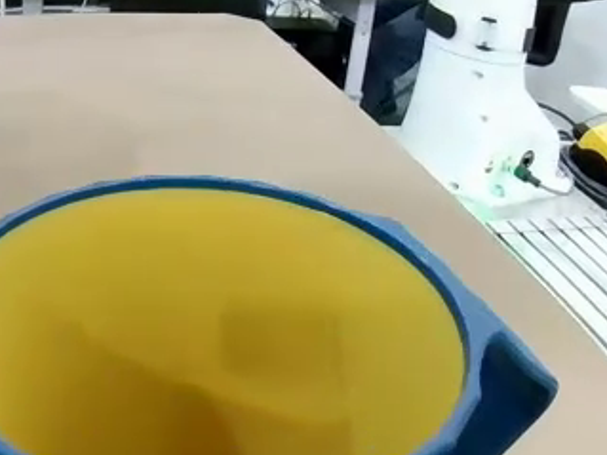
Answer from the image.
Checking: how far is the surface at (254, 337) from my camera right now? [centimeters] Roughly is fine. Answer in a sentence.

Relative to the camera, the surface at (254, 337) sits at a depth of 13 centimetres.

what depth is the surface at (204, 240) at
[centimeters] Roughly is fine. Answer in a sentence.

The camera depth at the surface at (204, 240) is 13 centimetres.

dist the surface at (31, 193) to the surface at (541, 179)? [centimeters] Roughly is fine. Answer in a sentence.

The straight-line distance between the surface at (31, 193) and the surface at (541, 179) is 60 centimetres.

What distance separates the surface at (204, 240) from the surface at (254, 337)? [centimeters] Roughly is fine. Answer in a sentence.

Measured in 3D, the distance from the surface at (204, 240) to the surface at (254, 337) is 2 centimetres.

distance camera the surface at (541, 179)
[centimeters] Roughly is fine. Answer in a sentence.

The surface at (541, 179) lies at roughly 77 centimetres from the camera.

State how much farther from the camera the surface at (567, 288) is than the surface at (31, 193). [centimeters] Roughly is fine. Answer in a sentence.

With the surface at (31, 193) set to zero depth, the surface at (567, 288) sits at 28 centimetres.

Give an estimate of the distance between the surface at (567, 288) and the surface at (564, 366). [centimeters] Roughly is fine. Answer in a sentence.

The Euclidean distance from the surface at (567, 288) to the surface at (564, 366) measures 37 centimetres.

